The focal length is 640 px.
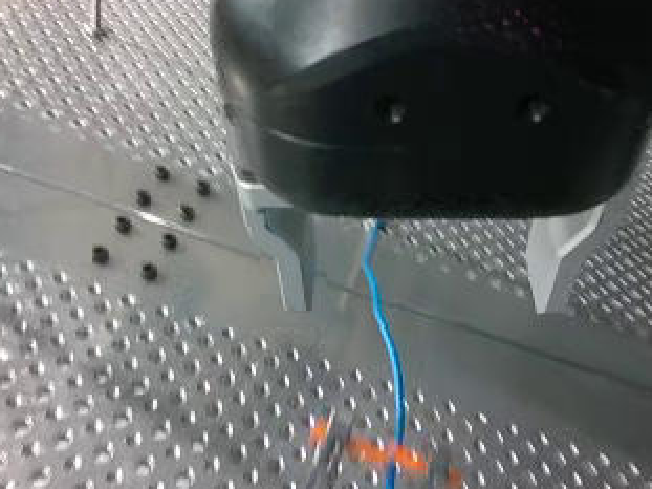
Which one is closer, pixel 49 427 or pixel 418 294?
pixel 49 427

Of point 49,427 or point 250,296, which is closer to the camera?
point 49,427

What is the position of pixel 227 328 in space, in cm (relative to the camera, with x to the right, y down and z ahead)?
(-5.9, 5.0, 38.5)

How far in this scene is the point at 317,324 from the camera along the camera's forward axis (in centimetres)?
40.4

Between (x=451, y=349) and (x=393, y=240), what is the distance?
4.14 inches

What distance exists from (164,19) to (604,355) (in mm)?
499

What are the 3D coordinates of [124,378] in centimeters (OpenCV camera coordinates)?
(-10.5, 7.1, 34.3)

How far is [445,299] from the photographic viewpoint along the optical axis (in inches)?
17.70

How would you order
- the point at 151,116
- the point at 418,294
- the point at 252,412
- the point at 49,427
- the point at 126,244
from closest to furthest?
the point at 49,427, the point at 252,412, the point at 126,244, the point at 418,294, the point at 151,116

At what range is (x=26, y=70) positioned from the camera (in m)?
0.521

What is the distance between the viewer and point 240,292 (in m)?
0.407

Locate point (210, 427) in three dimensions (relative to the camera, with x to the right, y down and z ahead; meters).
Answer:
(-0.059, 0.095, 0.333)

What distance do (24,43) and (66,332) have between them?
0.994ft

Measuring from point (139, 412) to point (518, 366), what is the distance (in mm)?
240

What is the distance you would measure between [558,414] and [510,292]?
10.5cm

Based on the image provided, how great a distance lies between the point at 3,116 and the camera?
18.62 inches

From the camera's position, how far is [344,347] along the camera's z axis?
396 millimetres

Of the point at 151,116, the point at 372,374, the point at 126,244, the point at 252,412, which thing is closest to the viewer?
the point at 252,412

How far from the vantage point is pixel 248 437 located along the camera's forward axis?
334 mm

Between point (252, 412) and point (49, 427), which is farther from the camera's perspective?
point (252, 412)

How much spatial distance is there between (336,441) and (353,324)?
0.087 metres

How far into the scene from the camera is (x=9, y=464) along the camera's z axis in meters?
0.297

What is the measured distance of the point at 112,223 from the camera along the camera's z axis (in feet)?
1.391
